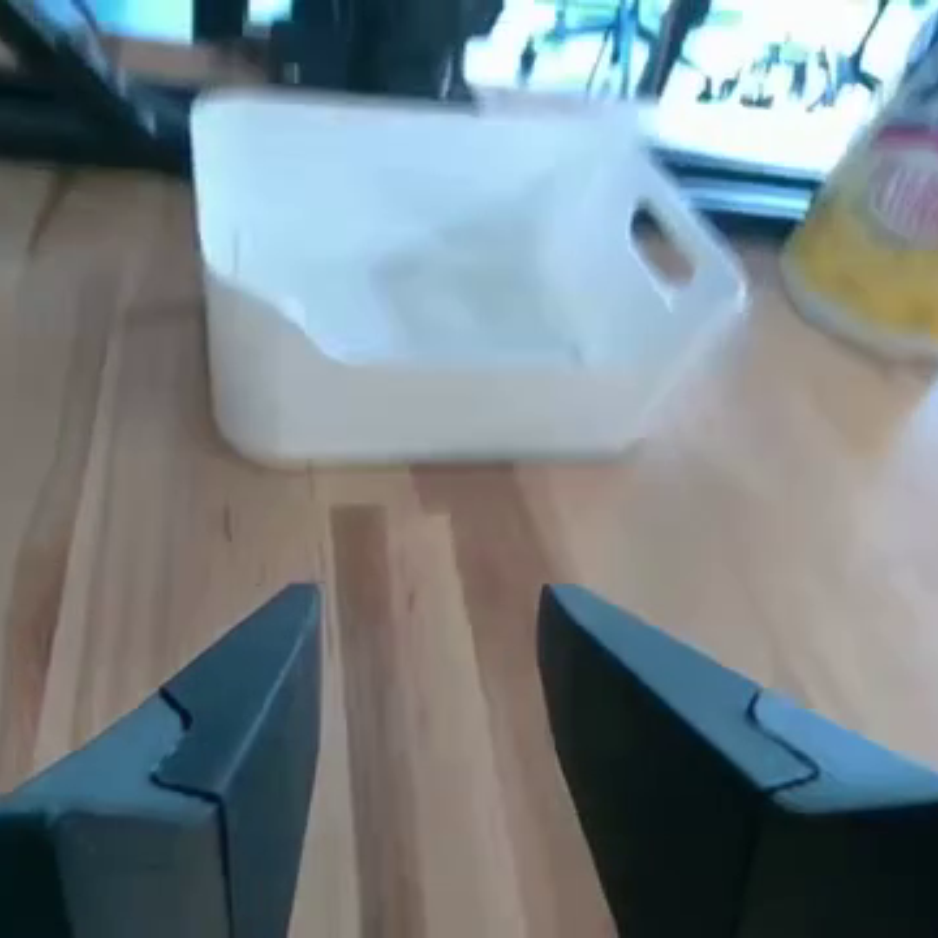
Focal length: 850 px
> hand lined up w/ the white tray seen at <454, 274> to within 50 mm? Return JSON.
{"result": true}
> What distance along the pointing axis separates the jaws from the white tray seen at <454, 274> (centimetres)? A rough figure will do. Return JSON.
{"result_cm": 33}
